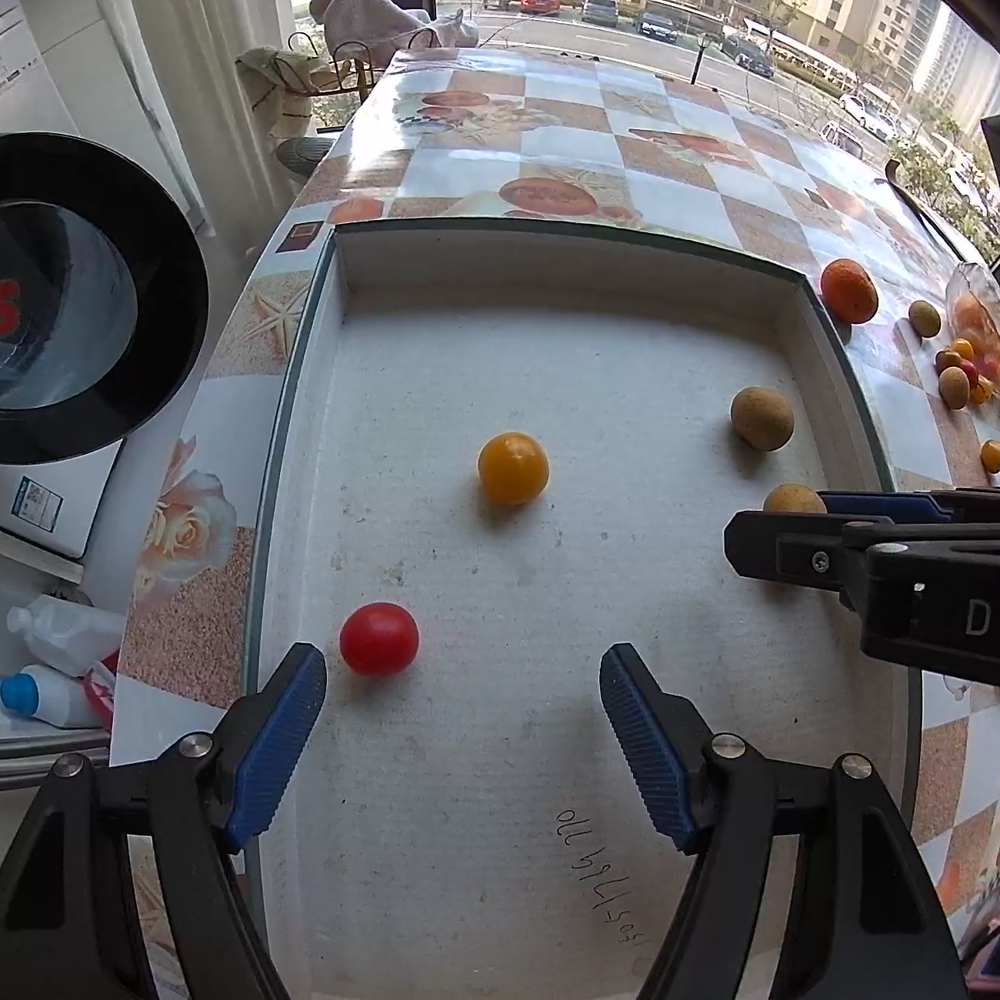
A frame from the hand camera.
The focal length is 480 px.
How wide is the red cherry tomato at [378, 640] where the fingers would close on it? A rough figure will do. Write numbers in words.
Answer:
twenty-two millimetres
